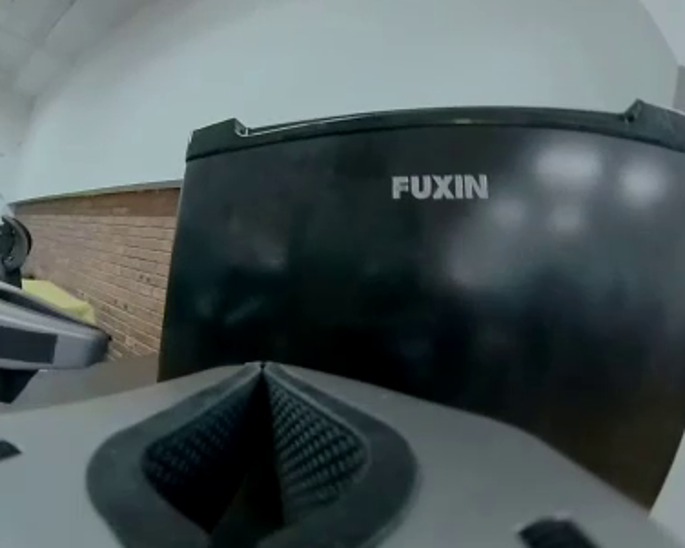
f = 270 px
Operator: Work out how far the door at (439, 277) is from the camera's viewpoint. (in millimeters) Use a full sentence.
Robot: The door at (439, 277) has a depth from the camera of 154 millimeters.
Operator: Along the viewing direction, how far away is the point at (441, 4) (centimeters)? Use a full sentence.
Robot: The point at (441, 4) has a depth from the camera of 71.3 centimeters.
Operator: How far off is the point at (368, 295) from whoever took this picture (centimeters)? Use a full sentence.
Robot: From the viewpoint of this photo, the point at (368, 295) is 16.2 centimeters away.
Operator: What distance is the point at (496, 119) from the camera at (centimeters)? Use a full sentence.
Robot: The distance from the camera to the point at (496, 119) is 14.5 centimeters.
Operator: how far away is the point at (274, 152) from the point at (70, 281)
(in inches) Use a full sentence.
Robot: The actual distance between the point at (70, 281) and the point at (274, 152) is close to 93.1 inches.
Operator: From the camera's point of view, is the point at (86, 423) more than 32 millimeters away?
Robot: yes
